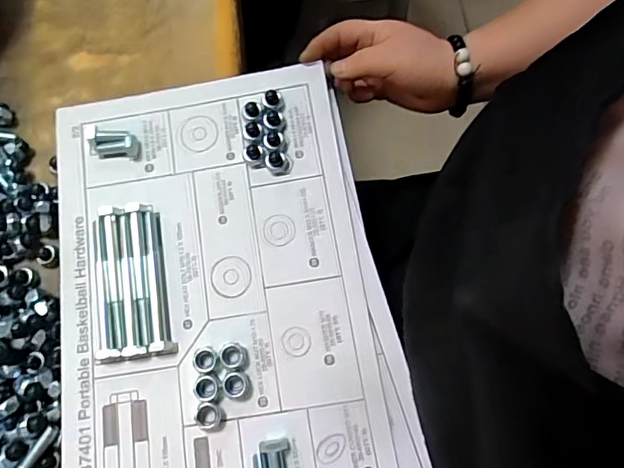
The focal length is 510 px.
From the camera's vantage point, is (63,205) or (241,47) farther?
(241,47)

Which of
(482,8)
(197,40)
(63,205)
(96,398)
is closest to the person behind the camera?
(96,398)

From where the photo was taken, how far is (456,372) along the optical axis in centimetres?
26.3

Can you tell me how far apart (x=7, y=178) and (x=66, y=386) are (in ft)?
0.601

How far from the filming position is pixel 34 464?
339 mm

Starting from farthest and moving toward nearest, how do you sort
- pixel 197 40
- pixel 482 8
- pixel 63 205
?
pixel 482 8
pixel 197 40
pixel 63 205

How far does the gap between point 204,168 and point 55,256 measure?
0.138 m

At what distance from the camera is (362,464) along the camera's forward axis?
0.340m

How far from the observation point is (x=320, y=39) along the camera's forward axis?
40.7 cm

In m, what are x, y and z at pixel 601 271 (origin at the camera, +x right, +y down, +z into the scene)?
(0.107, 0.014, 0.197)

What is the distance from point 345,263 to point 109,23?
32.2cm

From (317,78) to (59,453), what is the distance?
1.118 ft

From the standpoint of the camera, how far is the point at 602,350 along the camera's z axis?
18.7cm

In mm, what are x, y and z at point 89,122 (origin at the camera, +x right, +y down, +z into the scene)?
(-183, -92, 409)

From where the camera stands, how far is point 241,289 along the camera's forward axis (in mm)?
375

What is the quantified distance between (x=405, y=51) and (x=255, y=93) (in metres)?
0.120

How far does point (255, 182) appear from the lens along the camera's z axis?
39.7cm

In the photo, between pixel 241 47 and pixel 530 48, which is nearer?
pixel 530 48

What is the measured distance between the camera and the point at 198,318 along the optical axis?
369mm

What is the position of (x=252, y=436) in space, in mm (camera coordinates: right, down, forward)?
(-40, 138, 344)

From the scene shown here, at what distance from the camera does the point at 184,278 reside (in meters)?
0.377

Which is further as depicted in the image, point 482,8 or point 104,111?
point 482,8
